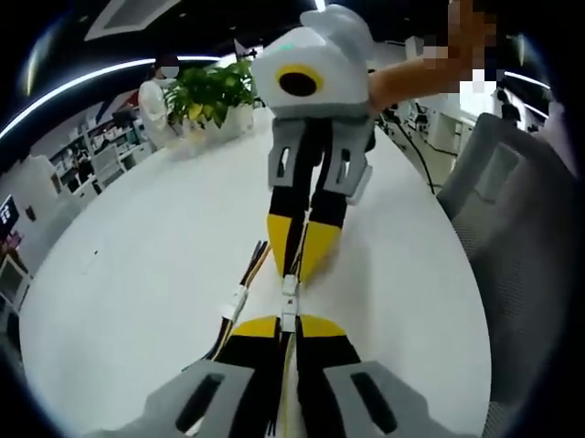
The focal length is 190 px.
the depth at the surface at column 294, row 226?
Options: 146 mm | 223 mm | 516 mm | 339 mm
146 mm

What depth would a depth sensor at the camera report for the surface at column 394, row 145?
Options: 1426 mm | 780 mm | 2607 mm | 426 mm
426 mm

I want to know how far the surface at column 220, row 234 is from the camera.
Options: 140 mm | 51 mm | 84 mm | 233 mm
233 mm

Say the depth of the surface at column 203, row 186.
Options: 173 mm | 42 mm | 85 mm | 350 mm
350 mm

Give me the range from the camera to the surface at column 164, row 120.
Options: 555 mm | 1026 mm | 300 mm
1026 mm

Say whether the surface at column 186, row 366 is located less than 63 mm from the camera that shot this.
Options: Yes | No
No

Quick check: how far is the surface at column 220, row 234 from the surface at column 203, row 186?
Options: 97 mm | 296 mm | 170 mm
170 mm

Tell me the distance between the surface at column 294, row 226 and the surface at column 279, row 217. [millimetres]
14 mm

